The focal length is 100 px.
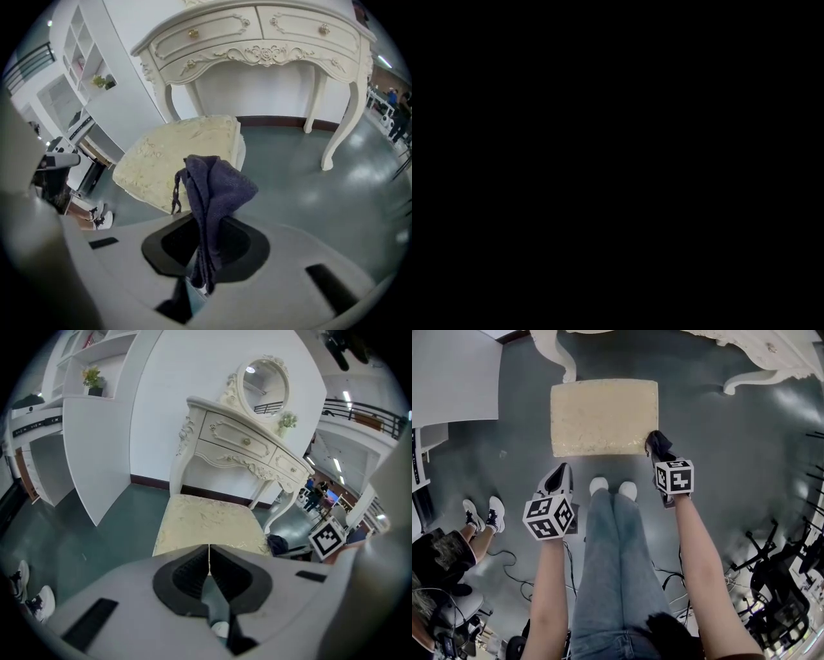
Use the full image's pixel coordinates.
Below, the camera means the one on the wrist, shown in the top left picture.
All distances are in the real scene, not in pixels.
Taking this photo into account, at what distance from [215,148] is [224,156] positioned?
20 mm

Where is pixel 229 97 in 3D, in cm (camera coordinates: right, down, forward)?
(18.9, -52.7, 70.7)

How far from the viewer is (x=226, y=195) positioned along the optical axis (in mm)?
87

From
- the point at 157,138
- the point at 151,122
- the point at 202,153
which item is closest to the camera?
the point at 202,153

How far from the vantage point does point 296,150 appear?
0.568 metres

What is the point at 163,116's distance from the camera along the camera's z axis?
0.471m

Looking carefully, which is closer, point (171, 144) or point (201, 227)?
point (201, 227)

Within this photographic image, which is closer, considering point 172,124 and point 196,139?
point 196,139

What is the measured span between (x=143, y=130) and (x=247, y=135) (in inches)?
38.62

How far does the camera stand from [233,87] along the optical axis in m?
0.636

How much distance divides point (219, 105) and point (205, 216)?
0.898 metres

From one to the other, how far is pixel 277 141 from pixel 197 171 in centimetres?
81.9

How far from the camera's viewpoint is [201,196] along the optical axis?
90 mm

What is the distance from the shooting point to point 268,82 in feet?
1.688

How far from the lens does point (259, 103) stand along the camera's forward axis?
665 mm

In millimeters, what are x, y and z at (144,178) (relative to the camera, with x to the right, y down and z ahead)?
(-119, 34, 168)

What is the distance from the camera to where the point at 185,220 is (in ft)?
0.252
